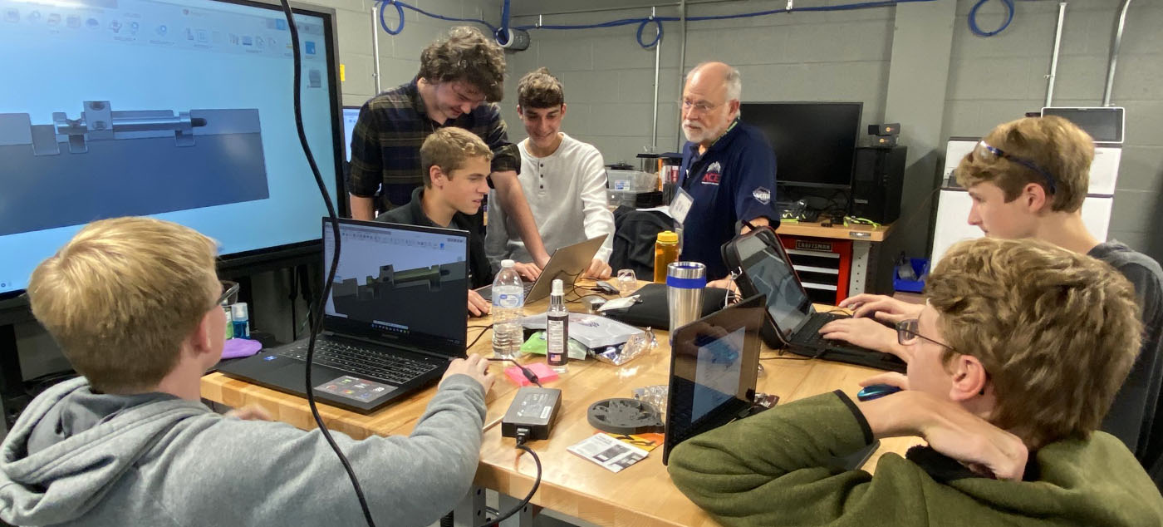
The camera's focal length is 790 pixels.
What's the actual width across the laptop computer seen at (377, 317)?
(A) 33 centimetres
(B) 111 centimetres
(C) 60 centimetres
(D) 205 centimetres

A

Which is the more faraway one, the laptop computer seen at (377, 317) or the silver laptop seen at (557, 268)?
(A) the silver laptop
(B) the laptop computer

A

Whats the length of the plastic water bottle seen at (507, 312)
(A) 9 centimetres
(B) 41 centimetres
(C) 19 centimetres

C

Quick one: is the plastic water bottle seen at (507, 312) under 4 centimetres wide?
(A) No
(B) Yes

A

